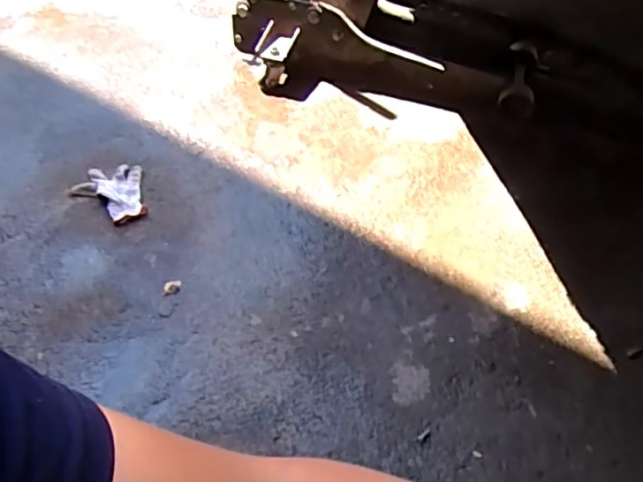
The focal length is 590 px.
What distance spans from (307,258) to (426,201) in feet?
0.919

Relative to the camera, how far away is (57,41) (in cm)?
160.4

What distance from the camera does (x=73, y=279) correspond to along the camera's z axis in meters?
1.031

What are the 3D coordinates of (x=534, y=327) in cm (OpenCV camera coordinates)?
(35.8, 14.4, 98.4)

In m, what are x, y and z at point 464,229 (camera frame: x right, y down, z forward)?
(0.273, -0.023, 1.124)

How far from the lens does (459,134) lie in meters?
1.304

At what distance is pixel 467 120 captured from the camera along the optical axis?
1.383 metres

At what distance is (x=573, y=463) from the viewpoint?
2.661ft

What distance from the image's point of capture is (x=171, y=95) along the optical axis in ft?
4.915

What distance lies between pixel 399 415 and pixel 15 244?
0.762 meters

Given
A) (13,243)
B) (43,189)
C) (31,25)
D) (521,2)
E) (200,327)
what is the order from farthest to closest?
(521,2), (31,25), (43,189), (13,243), (200,327)

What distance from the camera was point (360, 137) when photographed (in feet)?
4.328

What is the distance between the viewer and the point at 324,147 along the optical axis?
4.235 feet

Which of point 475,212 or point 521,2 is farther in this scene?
point 521,2

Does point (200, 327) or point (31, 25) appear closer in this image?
point (200, 327)

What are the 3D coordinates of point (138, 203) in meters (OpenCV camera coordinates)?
(-0.361, -0.074, 1.156)

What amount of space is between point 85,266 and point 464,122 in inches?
34.46

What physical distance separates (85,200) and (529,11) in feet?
4.576

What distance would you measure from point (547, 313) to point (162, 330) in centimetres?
64.8

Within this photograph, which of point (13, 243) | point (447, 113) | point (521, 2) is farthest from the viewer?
point (521, 2)

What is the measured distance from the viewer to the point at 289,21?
1.382 metres

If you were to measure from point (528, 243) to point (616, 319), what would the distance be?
20.4 centimetres

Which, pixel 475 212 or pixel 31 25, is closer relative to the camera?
pixel 475 212
